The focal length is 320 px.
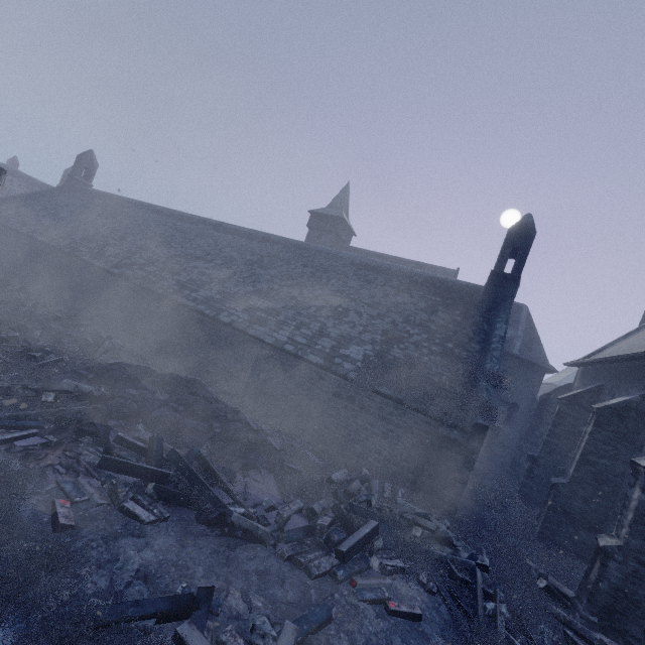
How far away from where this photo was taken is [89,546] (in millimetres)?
4691

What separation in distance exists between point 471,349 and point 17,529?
43.8 feet

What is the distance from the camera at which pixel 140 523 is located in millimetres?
5441

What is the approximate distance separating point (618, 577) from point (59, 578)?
982 centimetres

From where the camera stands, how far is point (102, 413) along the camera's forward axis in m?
7.38

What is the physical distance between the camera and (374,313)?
588 inches

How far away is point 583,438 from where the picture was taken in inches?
422

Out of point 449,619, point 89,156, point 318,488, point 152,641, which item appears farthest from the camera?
point 89,156

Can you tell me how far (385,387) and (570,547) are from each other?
743 centimetres

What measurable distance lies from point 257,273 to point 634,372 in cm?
1694

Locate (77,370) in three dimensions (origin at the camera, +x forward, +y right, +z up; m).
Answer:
(9.38, -7.13, -1.39)

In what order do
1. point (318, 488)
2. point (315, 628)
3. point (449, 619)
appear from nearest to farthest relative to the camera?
point (315, 628)
point (449, 619)
point (318, 488)

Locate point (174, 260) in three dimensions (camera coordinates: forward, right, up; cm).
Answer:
(1991, -911, 383)

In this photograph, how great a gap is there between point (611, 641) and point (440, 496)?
4.19 meters

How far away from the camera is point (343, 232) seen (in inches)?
1356

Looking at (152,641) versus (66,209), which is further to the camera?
(66,209)

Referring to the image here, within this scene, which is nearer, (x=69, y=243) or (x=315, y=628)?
(x=315, y=628)

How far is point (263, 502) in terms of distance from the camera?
22.0 ft

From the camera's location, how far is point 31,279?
22766 millimetres

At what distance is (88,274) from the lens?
20.0 m

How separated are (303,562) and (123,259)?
67.2 ft

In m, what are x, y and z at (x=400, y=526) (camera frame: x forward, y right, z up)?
(7.90, 1.91, -5.00)

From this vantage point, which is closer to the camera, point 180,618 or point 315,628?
point 180,618
